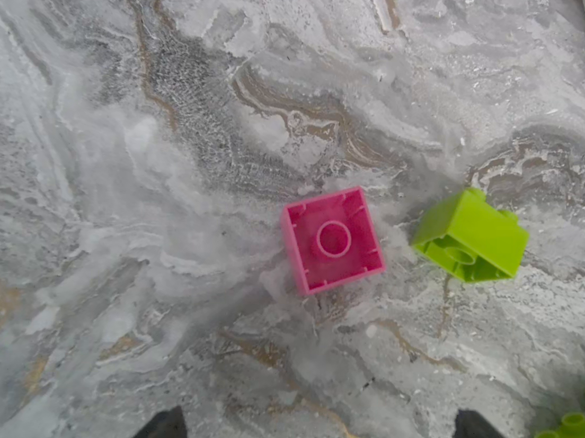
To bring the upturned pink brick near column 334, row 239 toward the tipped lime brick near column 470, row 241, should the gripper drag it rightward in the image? Yes.
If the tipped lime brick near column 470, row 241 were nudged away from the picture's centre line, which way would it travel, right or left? Right.
